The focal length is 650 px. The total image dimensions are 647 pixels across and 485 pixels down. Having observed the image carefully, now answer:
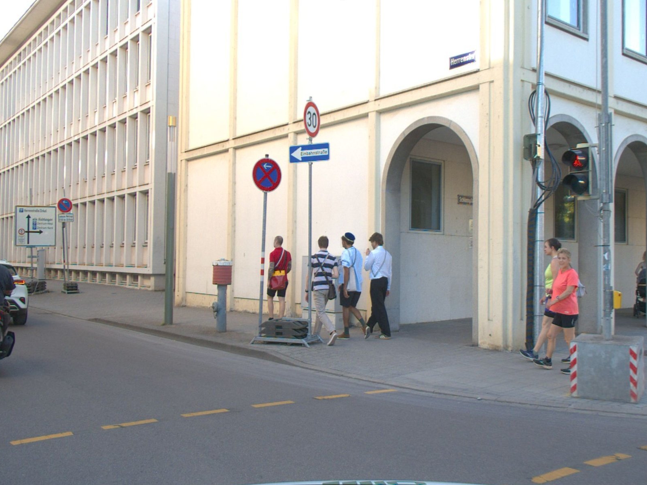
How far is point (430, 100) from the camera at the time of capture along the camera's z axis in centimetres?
1171

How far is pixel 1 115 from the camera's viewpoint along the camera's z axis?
4943 centimetres

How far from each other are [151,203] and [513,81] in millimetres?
19016

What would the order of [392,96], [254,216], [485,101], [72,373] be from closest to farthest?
[72,373], [485,101], [392,96], [254,216]

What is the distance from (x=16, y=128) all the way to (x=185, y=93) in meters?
31.6

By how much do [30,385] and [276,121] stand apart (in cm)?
925

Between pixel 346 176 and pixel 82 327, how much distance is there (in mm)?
7117

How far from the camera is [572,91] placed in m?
11.2

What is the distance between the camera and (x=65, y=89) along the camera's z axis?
1459 inches

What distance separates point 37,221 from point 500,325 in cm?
2216

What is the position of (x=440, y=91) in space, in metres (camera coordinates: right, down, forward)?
(2.05, -2.51, 11.33)

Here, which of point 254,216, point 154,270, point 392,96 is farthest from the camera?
point 154,270

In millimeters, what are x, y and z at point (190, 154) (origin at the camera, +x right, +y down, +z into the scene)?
(-3876, -2433, 19108)

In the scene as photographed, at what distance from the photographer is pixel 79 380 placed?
26.7ft

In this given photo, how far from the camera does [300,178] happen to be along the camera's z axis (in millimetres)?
14943

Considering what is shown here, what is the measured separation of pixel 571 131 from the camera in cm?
1175

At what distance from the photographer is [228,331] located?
13057mm

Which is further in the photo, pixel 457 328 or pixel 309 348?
pixel 457 328

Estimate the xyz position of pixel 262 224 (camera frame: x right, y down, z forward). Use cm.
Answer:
(-150, -41, 1612)

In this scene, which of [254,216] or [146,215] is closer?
[254,216]

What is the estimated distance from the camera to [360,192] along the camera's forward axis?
1326 centimetres

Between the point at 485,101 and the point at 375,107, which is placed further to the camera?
the point at 375,107

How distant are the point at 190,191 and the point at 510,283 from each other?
11.6 metres
